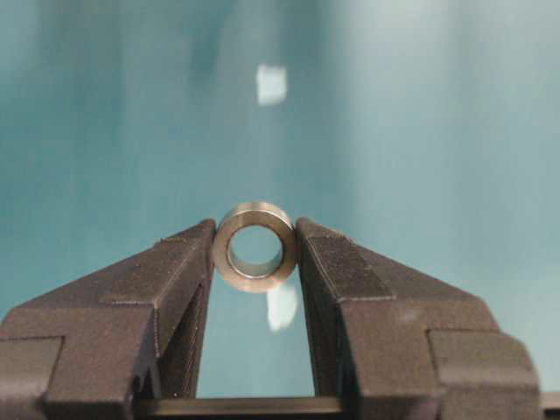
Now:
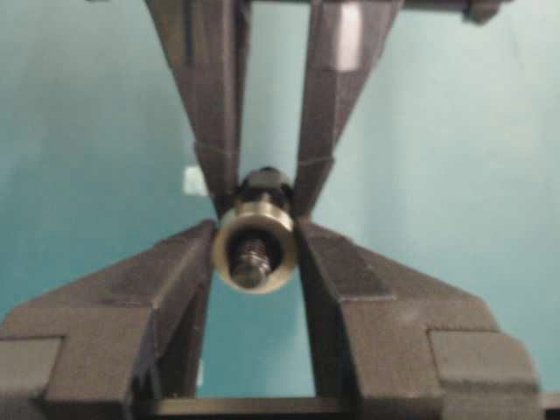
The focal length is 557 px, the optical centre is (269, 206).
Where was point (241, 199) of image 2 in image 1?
moved
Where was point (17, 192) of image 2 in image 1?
out of view
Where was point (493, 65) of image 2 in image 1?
out of view
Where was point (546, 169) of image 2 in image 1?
out of view
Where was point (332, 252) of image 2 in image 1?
on the gripper
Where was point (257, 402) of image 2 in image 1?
on the gripper
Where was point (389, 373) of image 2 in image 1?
on the gripper
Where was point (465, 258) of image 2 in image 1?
out of view
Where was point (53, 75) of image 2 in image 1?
out of view
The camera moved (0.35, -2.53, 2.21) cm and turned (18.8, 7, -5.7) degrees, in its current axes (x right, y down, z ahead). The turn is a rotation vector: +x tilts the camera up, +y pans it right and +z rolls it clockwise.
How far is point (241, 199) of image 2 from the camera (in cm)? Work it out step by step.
In image 1: it moved, so can't triangulate
Estimated depth ≈ 16.4 cm
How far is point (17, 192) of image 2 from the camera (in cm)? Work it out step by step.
In image 1: out of view, so can't triangulate
Estimated depth ≈ 22.9 cm
